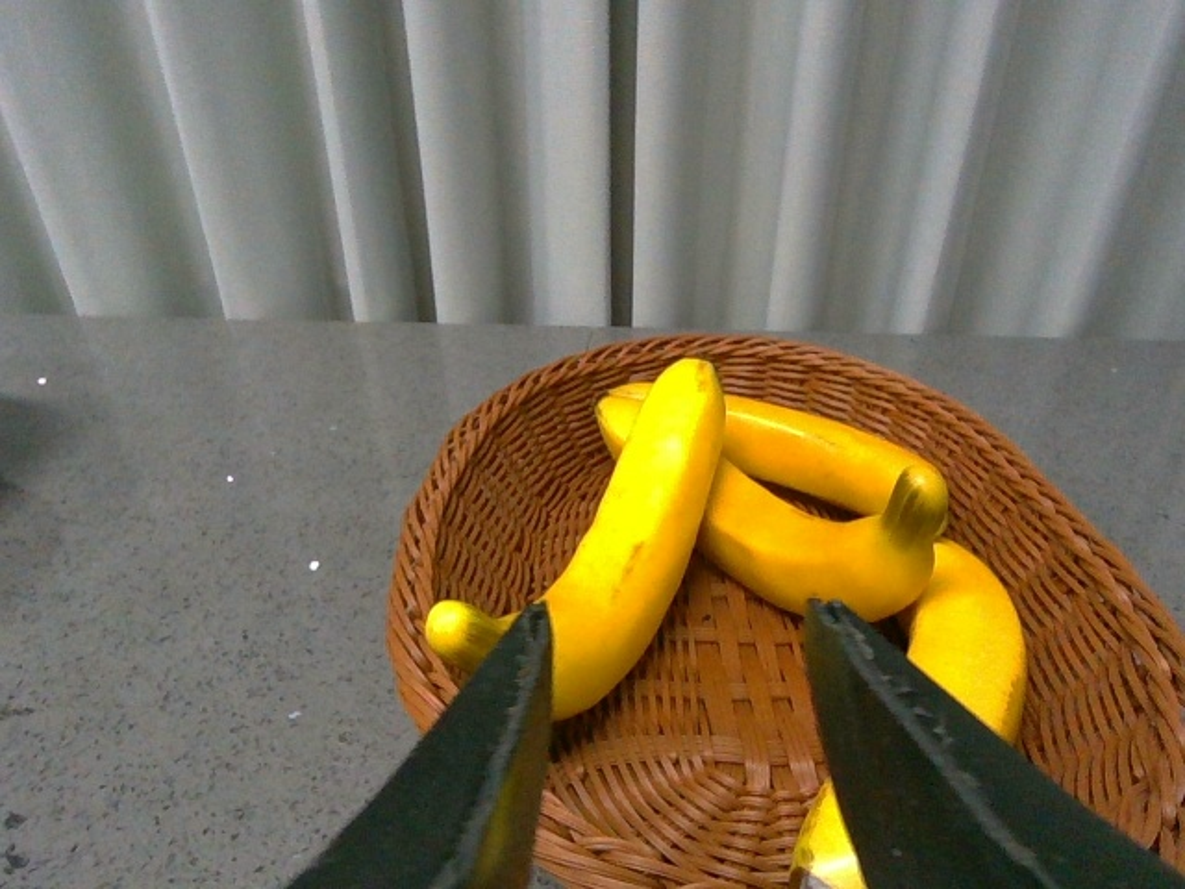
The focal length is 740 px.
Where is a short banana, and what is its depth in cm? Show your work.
Pixel: (834, 462)
Edges: (816, 494), (841, 423)
Size in the image = sqrt((841 - 816)**2 + (494 - 423)**2) = 75 px
Physical size ~ 3.8 cm
Depth = focal length * physical size / size in the image = 740 * 3.8 / 75 = 37.5 cm
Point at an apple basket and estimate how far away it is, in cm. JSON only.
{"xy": [686, 782], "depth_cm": 24.9}
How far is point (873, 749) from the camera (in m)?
0.078
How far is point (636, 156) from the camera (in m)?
0.592
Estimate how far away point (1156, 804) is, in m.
0.188
